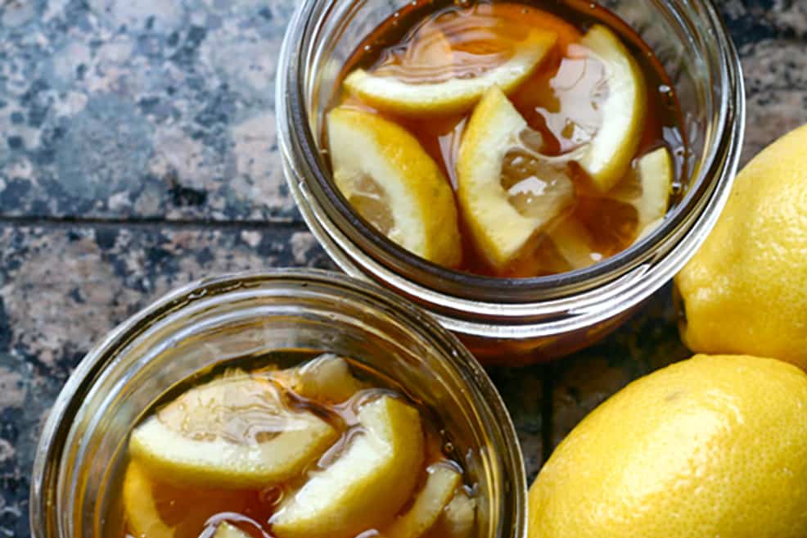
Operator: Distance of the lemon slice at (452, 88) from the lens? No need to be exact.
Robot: ~12 inches.
